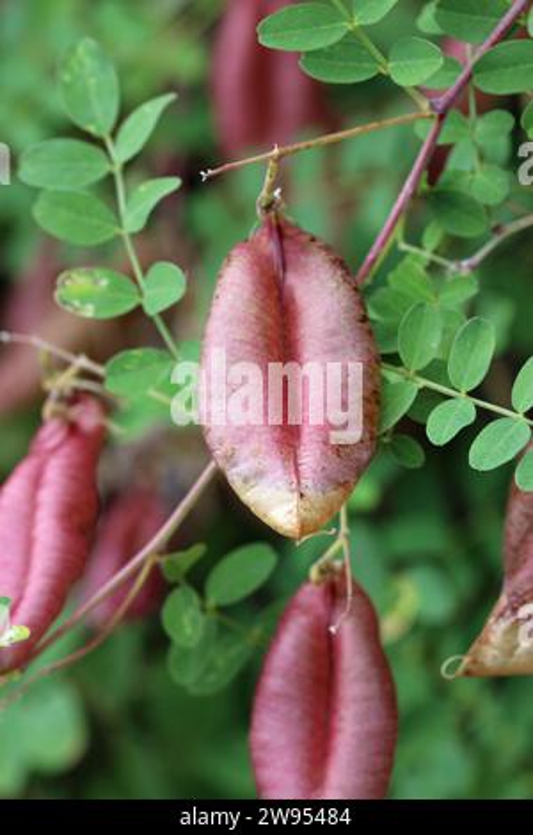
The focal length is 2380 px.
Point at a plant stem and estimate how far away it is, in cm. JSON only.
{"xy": [315, 143], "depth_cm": 40.1}
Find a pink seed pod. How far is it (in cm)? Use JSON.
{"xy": [272, 334], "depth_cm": 40.5}
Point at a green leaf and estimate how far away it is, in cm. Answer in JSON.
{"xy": [89, 87], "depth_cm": 50.2}
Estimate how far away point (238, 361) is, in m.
0.400
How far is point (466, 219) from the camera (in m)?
0.463
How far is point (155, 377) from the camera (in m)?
0.470
